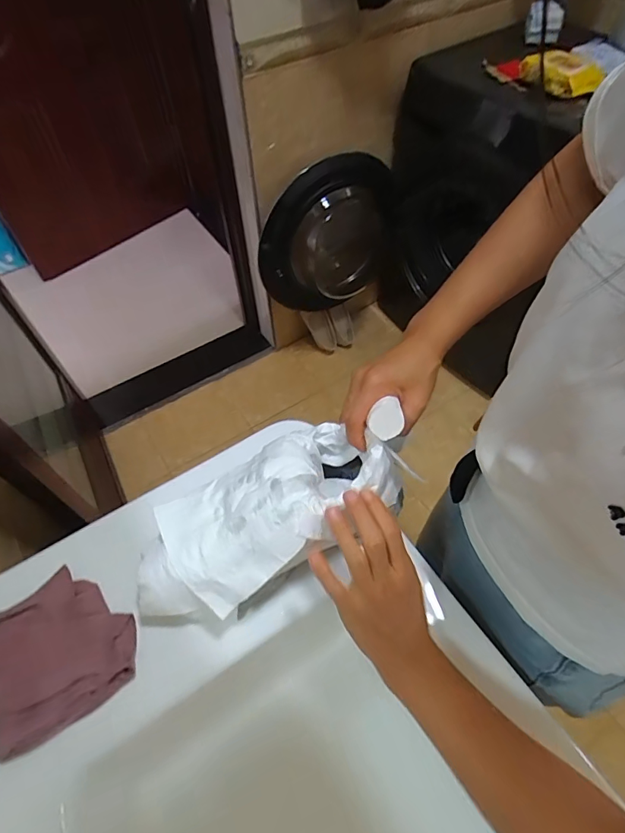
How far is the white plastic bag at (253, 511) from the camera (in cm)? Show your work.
Edges: (138, 600), (391, 449)
True size ≈ 28.1 cm
Size in the image = sqrt((391 - 138)^2 + (600 - 449)^2) = 295 px
Focal length ≈ 460 px
Distance = focal length * true size / size in the image = 460 * 28.1 / 295 = 43.8 cm
